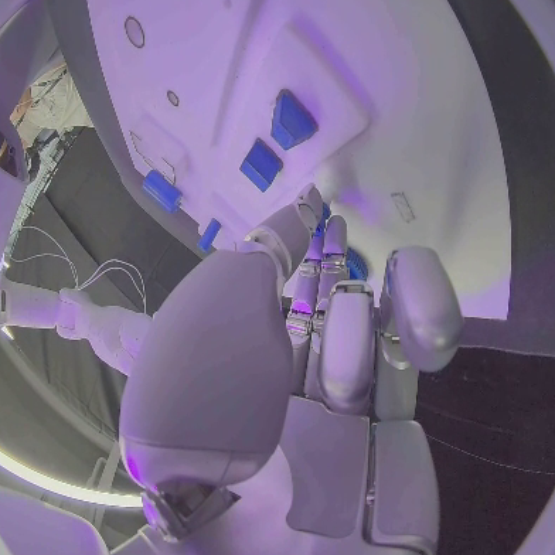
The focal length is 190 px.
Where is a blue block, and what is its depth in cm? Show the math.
Pixel: (292, 125)
Edge pixels: (275, 107), (303, 139)
Apparent span = √((303 - 275)² + (139 - 107)²) = 43 px
True span ≈ 1.9 cm
Depth = focal length · true span / apparent span = 190 · 1.9 / 43 = 8.4 cm
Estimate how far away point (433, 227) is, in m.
0.09
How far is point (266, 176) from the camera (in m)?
0.12
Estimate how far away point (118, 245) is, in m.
1.09
